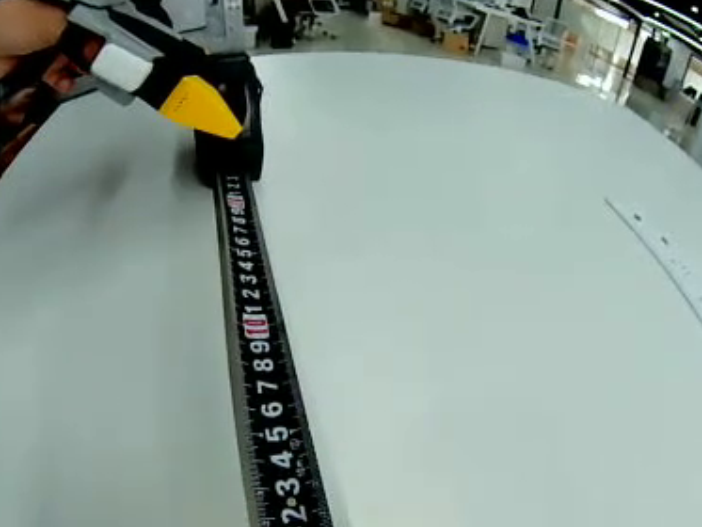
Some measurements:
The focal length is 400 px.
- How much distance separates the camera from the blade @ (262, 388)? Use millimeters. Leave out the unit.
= 136
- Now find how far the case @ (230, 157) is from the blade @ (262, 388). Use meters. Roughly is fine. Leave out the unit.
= 0.16
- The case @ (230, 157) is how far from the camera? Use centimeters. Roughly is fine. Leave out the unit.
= 24
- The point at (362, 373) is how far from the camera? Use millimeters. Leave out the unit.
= 158
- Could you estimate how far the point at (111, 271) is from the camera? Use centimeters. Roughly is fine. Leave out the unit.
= 19
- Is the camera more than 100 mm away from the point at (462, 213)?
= yes
